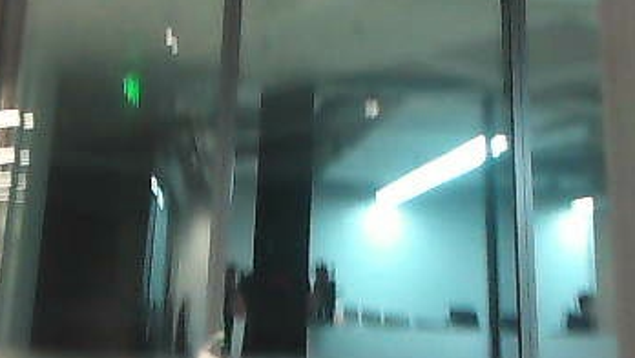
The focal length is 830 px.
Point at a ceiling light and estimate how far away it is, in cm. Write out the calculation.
Pixel: (464, 159)
Edges: (377, 202), (486, 147)
Size in pixels = √((486 − 377)² + (202 − 147)²) = 122 px
Real size ≈ 42.0 cm
Distance from the camera = focal length × real size / size in pixels = 830 × 42.0 / 122 = 285.7 cm
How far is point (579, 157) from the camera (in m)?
2.81
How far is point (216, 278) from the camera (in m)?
2.65
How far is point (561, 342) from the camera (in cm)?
262.0
